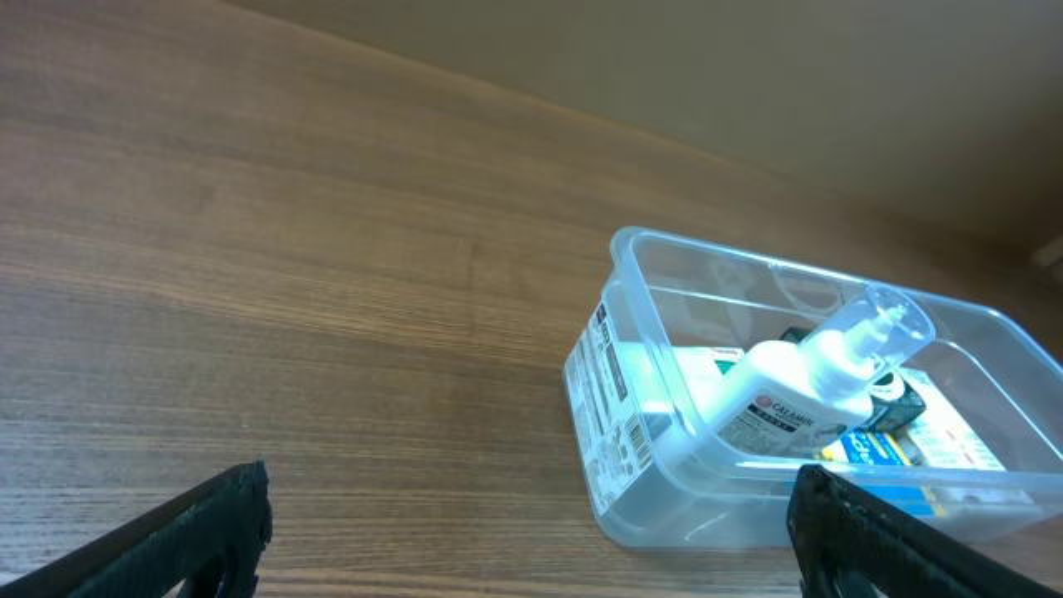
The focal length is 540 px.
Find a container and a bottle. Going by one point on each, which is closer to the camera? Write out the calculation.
Container: at (695, 293), depth ≈ 30.3 cm
Bottle: at (791, 396), depth ≈ 22.5 cm
Compare the depths: 22.5 < 30.3
Answer: bottle
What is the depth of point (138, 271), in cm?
26.9
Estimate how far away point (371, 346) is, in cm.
28.8
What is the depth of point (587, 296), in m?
0.385
